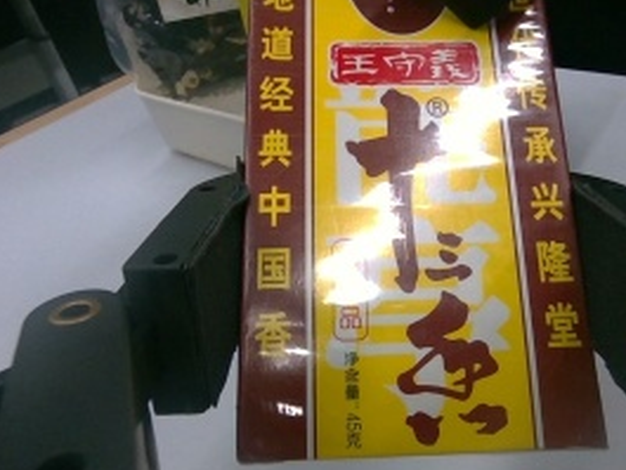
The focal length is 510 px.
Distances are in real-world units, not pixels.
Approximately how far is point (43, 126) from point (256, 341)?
47.0 centimetres

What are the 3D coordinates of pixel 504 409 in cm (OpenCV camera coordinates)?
(2.8, 2.5, 7.1)

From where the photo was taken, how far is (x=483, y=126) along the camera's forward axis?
8.4 centimetres

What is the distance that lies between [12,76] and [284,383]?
6.107 ft

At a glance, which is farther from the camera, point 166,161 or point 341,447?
point 166,161

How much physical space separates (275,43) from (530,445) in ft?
0.253

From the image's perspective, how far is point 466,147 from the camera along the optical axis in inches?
3.28

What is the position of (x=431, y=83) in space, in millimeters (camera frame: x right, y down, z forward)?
(21, -26, 87)

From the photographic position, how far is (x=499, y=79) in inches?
3.42

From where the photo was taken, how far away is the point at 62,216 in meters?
0.337

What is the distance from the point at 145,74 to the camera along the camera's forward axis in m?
0.345

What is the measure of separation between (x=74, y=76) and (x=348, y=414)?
6.640 ft

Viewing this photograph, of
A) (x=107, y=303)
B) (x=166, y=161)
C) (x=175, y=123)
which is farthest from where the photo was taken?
(x=166, y=161)

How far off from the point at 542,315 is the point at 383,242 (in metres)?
0.027

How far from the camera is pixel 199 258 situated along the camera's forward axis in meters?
0.068

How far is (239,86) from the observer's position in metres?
0.347

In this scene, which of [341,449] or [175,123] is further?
[175,123]

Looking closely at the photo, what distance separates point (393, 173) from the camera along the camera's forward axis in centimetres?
8.3

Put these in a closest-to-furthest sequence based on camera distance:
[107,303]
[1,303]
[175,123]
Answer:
[107,303] → [1,303] → [175,123]

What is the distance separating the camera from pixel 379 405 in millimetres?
73

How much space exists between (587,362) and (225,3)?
0.999ft

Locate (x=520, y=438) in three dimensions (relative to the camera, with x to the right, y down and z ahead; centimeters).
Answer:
(3.0, 2.9, 7.0)

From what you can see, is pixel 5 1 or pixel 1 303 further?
pixel 5 1
